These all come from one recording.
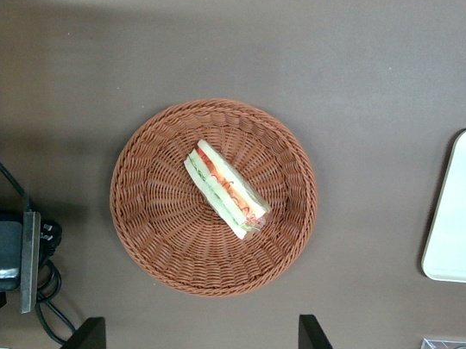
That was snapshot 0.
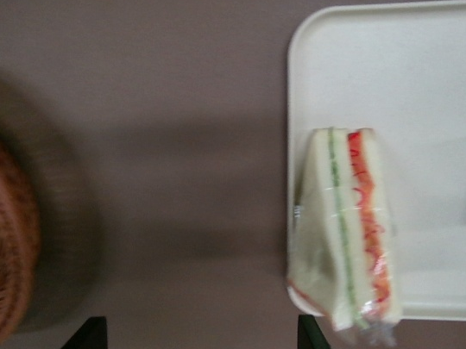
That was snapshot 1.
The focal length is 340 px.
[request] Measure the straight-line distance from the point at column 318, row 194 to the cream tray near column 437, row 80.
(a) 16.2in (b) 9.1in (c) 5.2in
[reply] c
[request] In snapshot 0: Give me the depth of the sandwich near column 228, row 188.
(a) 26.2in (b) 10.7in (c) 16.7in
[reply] c
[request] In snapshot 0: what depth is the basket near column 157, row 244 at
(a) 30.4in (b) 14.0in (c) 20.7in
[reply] c
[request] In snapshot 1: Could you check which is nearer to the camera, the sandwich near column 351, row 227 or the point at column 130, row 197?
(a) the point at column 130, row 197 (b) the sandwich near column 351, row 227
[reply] b
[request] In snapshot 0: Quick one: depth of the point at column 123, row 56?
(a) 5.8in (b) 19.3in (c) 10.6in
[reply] b
